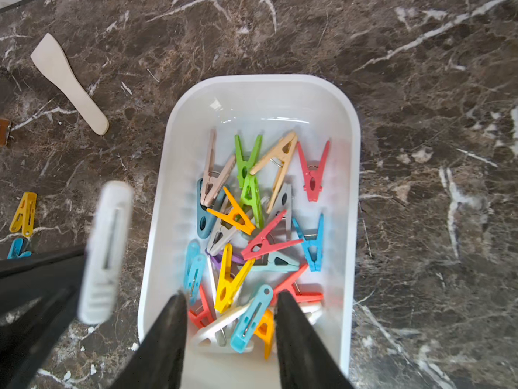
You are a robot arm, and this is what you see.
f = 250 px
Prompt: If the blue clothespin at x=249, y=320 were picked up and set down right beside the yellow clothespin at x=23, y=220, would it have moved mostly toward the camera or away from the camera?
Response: away from the camera

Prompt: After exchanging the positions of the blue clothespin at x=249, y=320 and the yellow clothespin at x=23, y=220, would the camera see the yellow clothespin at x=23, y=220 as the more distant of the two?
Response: no

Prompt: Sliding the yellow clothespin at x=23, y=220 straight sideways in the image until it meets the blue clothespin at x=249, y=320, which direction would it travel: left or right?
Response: right

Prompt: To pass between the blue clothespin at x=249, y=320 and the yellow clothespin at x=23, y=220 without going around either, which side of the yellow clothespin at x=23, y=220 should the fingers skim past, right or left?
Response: right

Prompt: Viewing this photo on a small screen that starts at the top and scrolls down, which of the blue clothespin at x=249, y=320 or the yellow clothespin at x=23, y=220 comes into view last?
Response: the blue clothespin

